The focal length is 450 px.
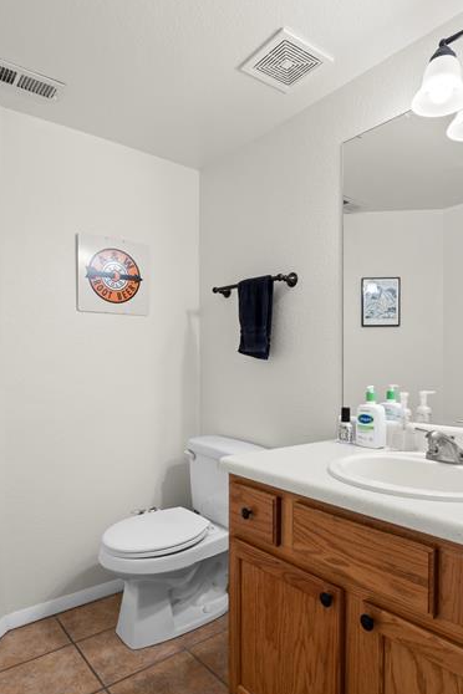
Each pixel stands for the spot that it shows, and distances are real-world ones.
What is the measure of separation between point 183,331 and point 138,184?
0.80 metres

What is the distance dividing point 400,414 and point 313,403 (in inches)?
17.5

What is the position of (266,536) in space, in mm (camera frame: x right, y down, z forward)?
(101, 539, 1226)

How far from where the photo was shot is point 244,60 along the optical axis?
169cm

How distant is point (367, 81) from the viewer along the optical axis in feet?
5.61

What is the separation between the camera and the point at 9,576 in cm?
196

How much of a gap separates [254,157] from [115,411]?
1.45 metres

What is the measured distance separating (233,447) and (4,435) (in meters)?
1.02

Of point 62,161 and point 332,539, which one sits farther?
point 62,161

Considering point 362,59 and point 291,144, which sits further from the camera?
point 291,144

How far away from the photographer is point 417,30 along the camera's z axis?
1501 millimetres

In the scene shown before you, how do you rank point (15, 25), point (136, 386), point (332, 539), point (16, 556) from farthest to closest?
point (136, 386) > point (16, 556) > point (15, 25) > point (332, 539)

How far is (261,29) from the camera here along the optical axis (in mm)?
1530

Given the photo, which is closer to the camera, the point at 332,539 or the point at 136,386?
the point at 332,539

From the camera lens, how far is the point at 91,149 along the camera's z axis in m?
2.27

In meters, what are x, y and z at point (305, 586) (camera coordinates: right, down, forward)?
(0.19, 0.62, 1.10)

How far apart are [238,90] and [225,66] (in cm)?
15

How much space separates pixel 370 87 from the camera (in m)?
1.70

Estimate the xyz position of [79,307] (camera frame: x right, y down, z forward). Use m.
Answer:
(-0.73, -0.18, 2.20)

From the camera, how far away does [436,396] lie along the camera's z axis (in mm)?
1477

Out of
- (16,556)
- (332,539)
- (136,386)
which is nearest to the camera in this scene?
(332,539)

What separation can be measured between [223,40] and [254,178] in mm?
701

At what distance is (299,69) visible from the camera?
1.71 meters
